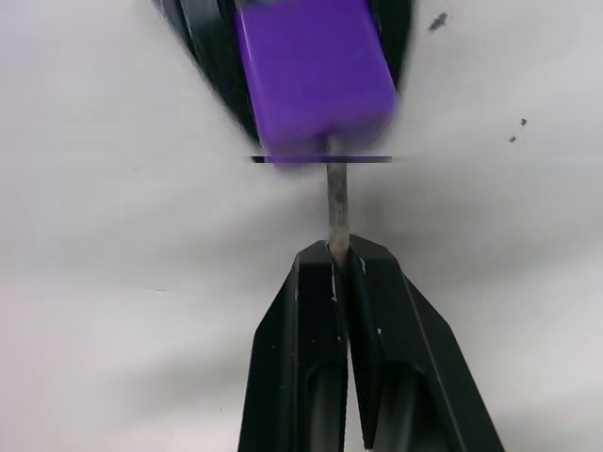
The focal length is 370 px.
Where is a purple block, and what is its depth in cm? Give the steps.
Position in the image: (318, 79)
Edge pixels: (248, 86), (383, 58)
Span in pixels = sqrt((383 - 248)**2 + (86 - 58)**2) = 138 px
Physical span ~ 3.0 cm
Depth = focal length * physical span / span in pixels = 370 * 3.0 / 138 = 8.0 cm
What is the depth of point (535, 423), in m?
0.10
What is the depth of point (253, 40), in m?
0.08
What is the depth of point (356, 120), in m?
0.08
